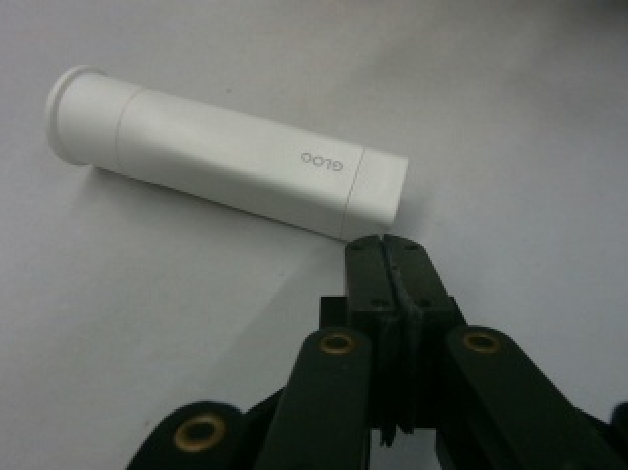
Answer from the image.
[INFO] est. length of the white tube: 3.5 inches
